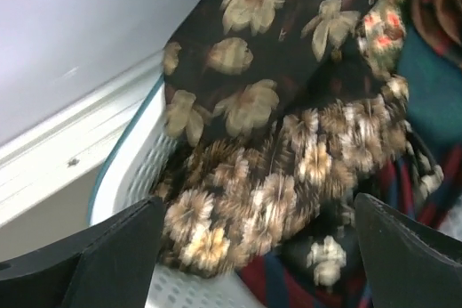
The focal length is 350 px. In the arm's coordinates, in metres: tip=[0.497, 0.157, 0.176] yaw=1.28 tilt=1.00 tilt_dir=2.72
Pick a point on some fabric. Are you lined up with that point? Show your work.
Fabric: pixel (240, 192)
Spot straight below the gripper: (234, 201)
Offset right in the picture ≈ 0.003 m
Offset up in the picture ≈ 0.006 m
Picture right, in the arm's axes = (cos(yaw), sin(yaw)) = (cos(1.28), sin(1.28)) = (0.287, 0.958)
Picture up, in the arm's axes = (-sin(yaw), cos(yaw)) = (-0.958, 0.287)
Move = offset right * picture right + offset up * picture up = 0.003 * (0.287, 0.958) + 0.006 * (-0.958, 0.287) = (-0.005, 0.005) m
Goal = tip + move = (0.497, 0.157) + (-0.005, 0.005) = (0.492, 0.162) m
Distance to move = sqrt((-0.005)^2 + 0.005^2) = 0.007 m
Lined up (within 0.02 m)? 0.007 < 0.02, so yes
